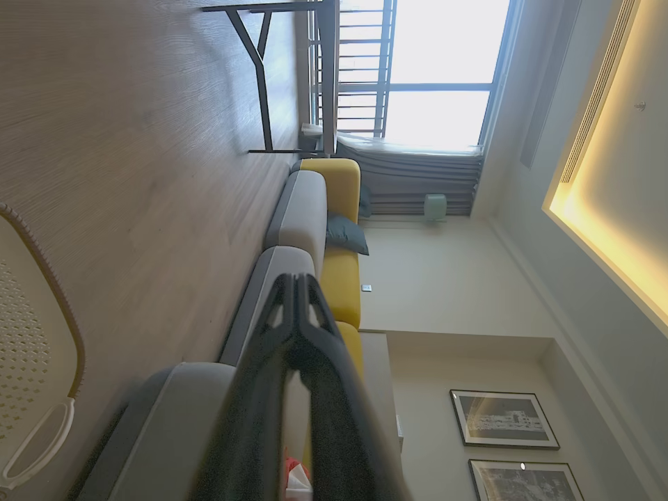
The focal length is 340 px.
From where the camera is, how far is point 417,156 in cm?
383.3

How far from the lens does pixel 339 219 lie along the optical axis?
3103mm

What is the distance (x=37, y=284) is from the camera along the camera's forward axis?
37.6 centimetres

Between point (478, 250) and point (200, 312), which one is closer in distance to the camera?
point (200, 312)

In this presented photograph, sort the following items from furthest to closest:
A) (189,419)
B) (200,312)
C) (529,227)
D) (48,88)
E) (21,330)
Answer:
(529,227)
(200,312)
(189,419)
(48,88)
(21,330)

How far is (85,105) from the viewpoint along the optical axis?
61.4 cm

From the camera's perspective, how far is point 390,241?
3743mm

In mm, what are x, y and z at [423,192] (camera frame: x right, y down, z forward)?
(1029, -688, 4050)

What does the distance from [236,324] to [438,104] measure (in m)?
3.389

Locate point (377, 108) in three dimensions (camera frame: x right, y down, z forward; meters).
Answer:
(0.472, -1.583, 3.770)

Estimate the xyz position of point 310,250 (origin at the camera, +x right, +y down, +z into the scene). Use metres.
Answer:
(-0.152, -0.005, 2.098)

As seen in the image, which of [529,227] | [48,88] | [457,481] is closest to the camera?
[48,88]

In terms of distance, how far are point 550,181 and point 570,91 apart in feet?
2.512

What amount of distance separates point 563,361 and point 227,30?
309.5 cm

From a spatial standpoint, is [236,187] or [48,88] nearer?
[48,88]

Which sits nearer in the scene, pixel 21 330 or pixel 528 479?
pixel 21 330

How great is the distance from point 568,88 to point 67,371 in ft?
12.506

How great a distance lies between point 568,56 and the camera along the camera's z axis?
2.966m

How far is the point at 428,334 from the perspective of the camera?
2.725 metres

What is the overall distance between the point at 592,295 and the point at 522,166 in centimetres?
157.1

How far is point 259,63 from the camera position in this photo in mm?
1527

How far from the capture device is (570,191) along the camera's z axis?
2.933m

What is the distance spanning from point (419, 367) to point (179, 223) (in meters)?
2.414
